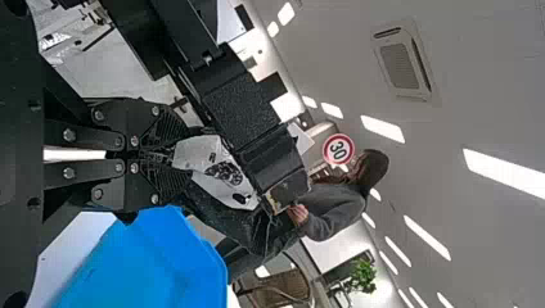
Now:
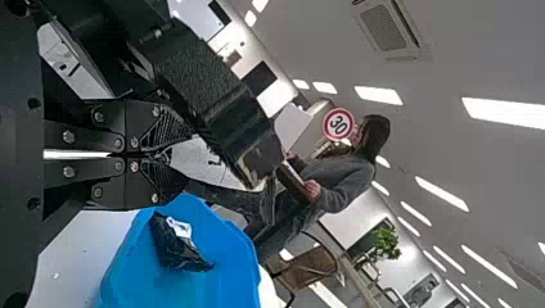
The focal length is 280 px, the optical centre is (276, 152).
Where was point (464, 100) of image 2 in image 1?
[465, 152]
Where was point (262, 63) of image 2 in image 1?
[276, 74]
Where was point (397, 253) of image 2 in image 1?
[372, 287]
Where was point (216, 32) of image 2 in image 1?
[237, 35]
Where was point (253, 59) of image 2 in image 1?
[268, 68]
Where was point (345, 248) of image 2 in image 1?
[321, 272]
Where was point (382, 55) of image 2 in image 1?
[393, 91]
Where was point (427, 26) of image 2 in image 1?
[442, 73]
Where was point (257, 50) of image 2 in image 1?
[273, 61]
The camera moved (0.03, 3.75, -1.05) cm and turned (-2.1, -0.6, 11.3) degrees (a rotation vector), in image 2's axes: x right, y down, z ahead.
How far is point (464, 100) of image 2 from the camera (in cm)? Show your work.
Match in image 1: (465, 152)
Lens distortion: small
Corrected for the turn = (465, 152) rotated by (2.1, 0.6, -11.3) degrees = (465, 104)
Disparity in y = 104 − 100 = 4 px, too small to triangulate
Depth ≈ 282.6 cm
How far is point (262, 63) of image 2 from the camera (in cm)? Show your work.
Match in image 1: (276, 74)
Lens distortion: small
Corrected for the turn = (276, 74) rotated by (2.1, 0.6, -11.3) degrees = (262, 64)
Disparity in y = 64 − 63 = 1 px, too small to triangulate
Depth ≈ 749.6 cm
